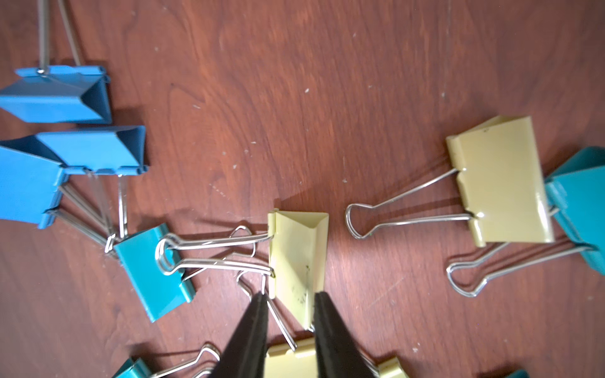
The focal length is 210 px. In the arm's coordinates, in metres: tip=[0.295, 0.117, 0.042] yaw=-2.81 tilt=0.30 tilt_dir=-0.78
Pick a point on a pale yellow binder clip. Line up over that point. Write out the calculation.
Pale yellow binder clip: at (295, 235)
Spot straight below the gripper: (298, 285)
Gap right in the image ≈ -0.003 m
Gap up in the image ≈ 0.023 m
Image right, in the arm's axes = (cos(yaw), sin(yaw)) = (cos(-2.81), sin(-2.81)) = (-0.946, -0.326)
Image up, in the arm's axes = (-sin(yaw), cos(yaw)) = (0.326, -0.946)
Move = gap right * image right + gap up * image up = -0.003 * (-0.946, -0.326) + 0.023 * (0.326, -0.946) = (0.010, -0.021) m
Target = tip + move = (0.295, 0.117) + (0.010, -0.021) = (0.305, 0.096) m
Length of the move = sqrt(0.010^2 + (-0.021)^2) = 0.023 m
Lined up before the move (within 0.02 m)? 0.023 >= 0.02, so no
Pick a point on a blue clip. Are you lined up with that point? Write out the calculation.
Blue clip: at (61, 96)
Spot straight below the gripper: (298, 285)
Gap right in the image ≈ -0.123 m
Gap up in the image ≈ 0.088 m
Image right, in the arm's axes = (cos(yaw), sin(yaw)) = (cos(-2.81), sin(-2.81)) = (-0.946, -0.326)
Image up, in the arm's axes = (-sin(yaw), cos(yaw)) = (0.326, -0.946)
Move = gap right * image right + gap up * image up = -0.123 * (-0.946, -0.326) + 0.088 * (0.326, -0.946) = (0.145, -0.043) m
Target = tip + move = (0.295, 0.117) + (0.145, -0.043) = (0.440, 0.074) m
Length of the move = sqrt(0.145^2 + (-0.043)^2) = 0.151 m
Lined up (within 0.02 m)? 0.151 >= 0.02, so no
